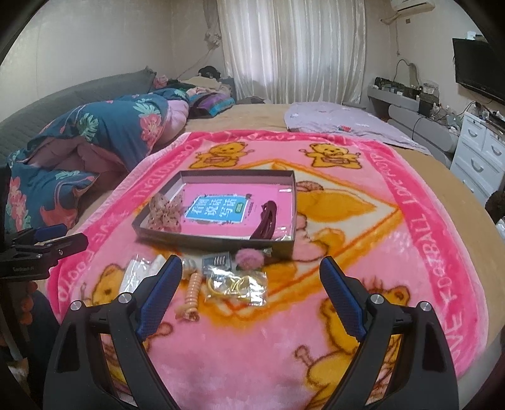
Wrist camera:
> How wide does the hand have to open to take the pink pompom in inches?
1.6 in
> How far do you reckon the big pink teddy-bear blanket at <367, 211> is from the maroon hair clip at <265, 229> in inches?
8.8 in
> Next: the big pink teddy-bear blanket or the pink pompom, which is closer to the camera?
the pink pompom
